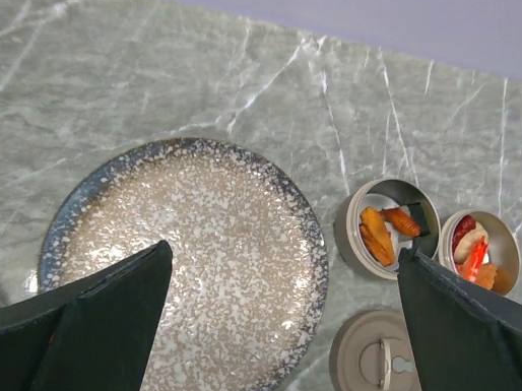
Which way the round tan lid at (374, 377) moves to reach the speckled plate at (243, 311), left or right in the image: left.
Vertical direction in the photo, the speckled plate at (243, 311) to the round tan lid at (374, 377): down.
